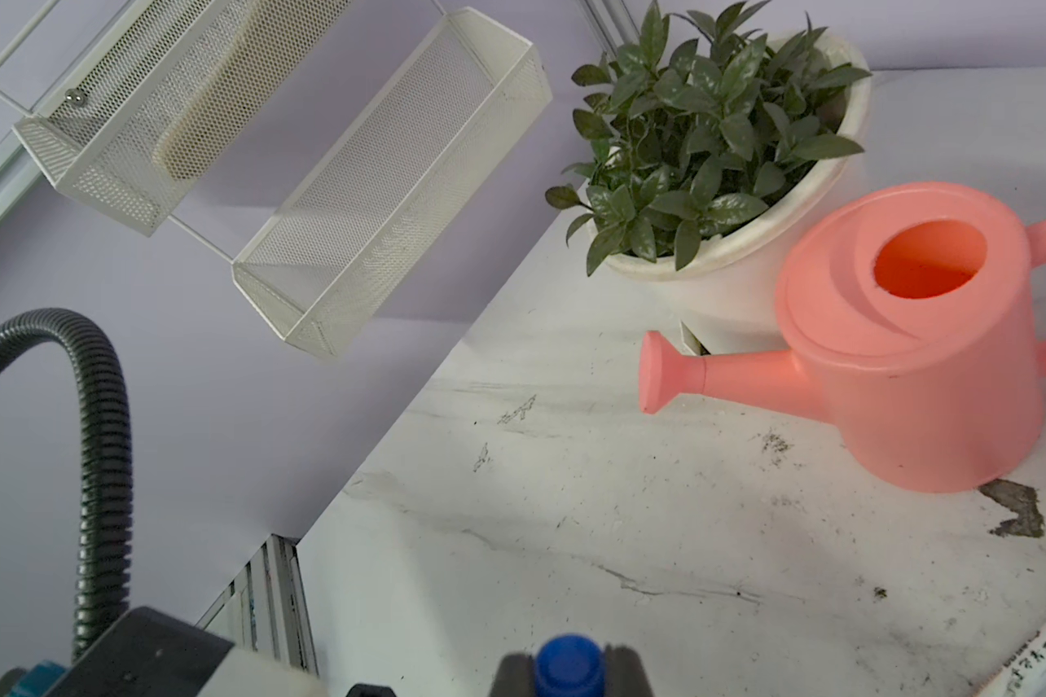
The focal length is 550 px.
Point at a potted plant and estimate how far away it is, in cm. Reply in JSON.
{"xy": [706, 139], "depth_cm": 25.7}
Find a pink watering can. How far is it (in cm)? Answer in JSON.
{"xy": [918, 343], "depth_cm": 21.1}
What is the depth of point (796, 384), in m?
0.281
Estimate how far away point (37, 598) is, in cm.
58.1
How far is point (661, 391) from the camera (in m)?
0.282
